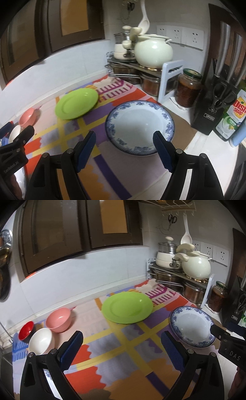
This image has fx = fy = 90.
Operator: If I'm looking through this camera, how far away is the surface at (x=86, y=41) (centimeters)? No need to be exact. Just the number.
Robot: 45
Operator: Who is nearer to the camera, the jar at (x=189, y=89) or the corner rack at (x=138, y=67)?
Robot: jar
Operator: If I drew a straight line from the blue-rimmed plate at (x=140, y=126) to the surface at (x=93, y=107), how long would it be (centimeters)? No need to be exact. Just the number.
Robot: 20
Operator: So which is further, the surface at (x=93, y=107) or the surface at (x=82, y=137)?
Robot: surface at (x=93, y=107)
